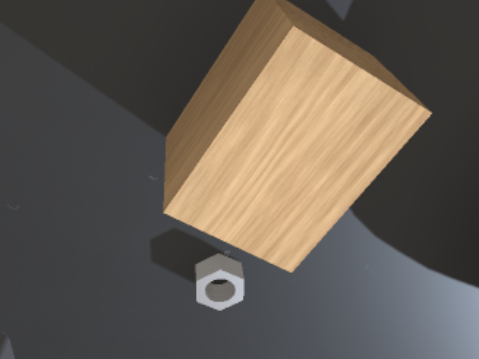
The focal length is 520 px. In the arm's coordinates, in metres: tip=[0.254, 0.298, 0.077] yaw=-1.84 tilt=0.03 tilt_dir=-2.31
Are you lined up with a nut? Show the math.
Nut: at (218, 290)
Spot straight below the gripper: (234, 207)
Error right in the picture ≈ -0.002 m
Error up in the picture ≈ -0.073 m
Picture right, in the arm's axes = (cos(yaw), sin(yaw)) = (cos(-1.84), sin(-1.84)) = (-0.266, -0.964)
Picture up, in the arm's axes = (-sin(yaw), cos(yaw)) = (0.964, -0.266)
Move = error right * picture right + error up * picture up = -0.002 * (-0.266, -0.964) + (-0.073) * (0.964, -0.266) = (-0.070, 0.021) m
Target = tip + move = (0.254, 0.298) + (-0.070, 0.021) = (0.184, 0.319) m
Length of the move = sqrt((-0.070)^2 + 0.021^2) = 0.073 m
Lined up (within 0.02 m)? 0.073 >= 0.02, so no
